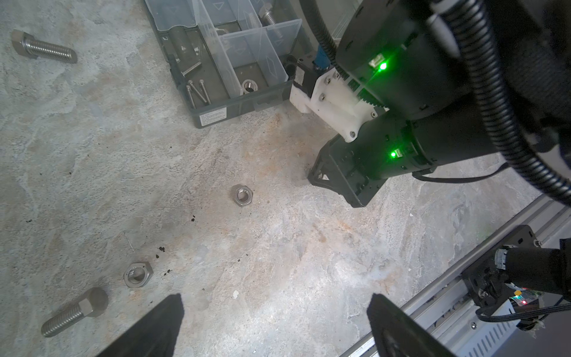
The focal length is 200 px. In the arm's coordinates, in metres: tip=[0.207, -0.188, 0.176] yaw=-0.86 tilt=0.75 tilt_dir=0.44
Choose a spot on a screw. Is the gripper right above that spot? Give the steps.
Screw: at (92, 305)
Spot straight below the gripper: (241, 266)
Error right in the image ≈ -0.145 m
Error up in the image ≈ -0.028 m
Image right, in the arm's axes = (cos(yaw), sin(yaw)) = (cos(-0.86), sin(-0.86)) = (0.652, -0.758)
Image up, in the arm's axes = (-sin(yaw), cos(yaw)) = (0.758, 0.652)
Move = error right × image right + error up × image up = -0.145 × (0.652, -0.758) + (-0.028) × (0.758, 0.652) = (-0.116, 0.092) m
Target = tip + move = (0.207, -0.188) + (-0.116, 0.092) = (0.091, -0.096) m
Length of the move = √((-0.116)² + 0.092²) = 0.148 m
Lined up (within 0.02 m)? 0.148 ≥ 0.02, so no
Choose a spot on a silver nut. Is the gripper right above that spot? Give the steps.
Silver nut: at (139, 270)
Spot straight below the gripper: (241, 266)
Error right in the image ≈ -0.116 m
Error up in the image ≈ -0.001 m
Image right, in the arm's axes = (cos(yaw), sin(yaw)) = (cos(-0.86), sin(-0.86)) = (0.652, -0.758)
Image up, in the arm's axes = (-sin(yaw), cos(yaw)) = (0.758, 0.652)
Move = error right × image right + error up × image up = -0.116 × (0.652, -0.758) + (-0.001) × (0.758, 0.652) = (-0.076, 0.087) m
Target = tip + move = (0.207, -0.188) + (-0.076, 0.087) = (0.131, -0.101) m
Length of the move = √((-0.076)² + 0.087²) = 0.116 m
Lined up (within 0.02 m)? 0.116 ≥ 0.02, so no
